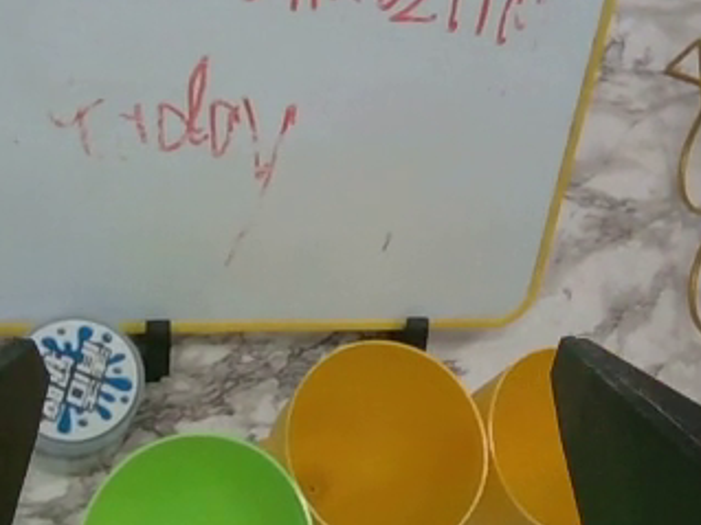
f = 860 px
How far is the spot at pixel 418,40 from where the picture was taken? About 0.437 meters.
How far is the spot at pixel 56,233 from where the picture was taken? About 0.429 meters.
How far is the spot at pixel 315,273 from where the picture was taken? About 0.482 meters.
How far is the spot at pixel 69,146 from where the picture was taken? About 0.412 meters.
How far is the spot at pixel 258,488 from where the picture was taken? About 0.335 meters.
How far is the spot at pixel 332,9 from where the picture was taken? About 0.418 meters.
